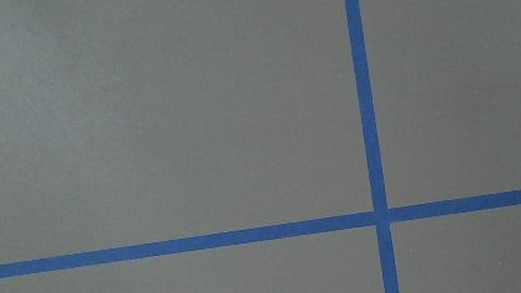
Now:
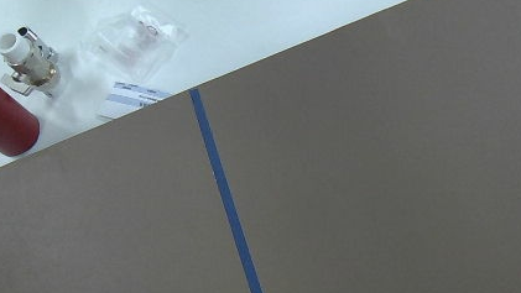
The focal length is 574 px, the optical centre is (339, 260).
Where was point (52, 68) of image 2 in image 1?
out of view
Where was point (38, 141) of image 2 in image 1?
out of view
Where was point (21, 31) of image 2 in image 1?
out of view
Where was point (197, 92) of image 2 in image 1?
out of view
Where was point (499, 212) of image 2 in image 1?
out of view
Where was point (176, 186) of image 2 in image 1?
out of view
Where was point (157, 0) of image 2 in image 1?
out of view
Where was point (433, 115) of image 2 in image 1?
out of view
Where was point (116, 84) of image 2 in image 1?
out of view
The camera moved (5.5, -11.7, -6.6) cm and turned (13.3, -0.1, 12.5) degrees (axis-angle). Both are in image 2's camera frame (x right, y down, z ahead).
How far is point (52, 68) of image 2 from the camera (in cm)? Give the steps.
Same point in image 1: out of view, so can't triangulate
Depth by eye ~ 68.9 cm
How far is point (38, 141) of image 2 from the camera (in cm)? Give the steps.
Same point in image 1: out of view, so can't triangulate
Depth by eye ~ 68.2 cm
